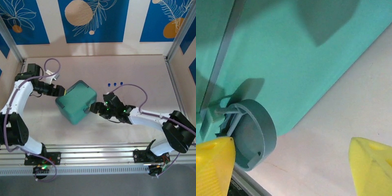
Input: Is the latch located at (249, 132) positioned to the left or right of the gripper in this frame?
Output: My answer: left.
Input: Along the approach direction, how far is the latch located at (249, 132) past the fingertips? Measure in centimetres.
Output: 1.3 cm in the pointing direction.
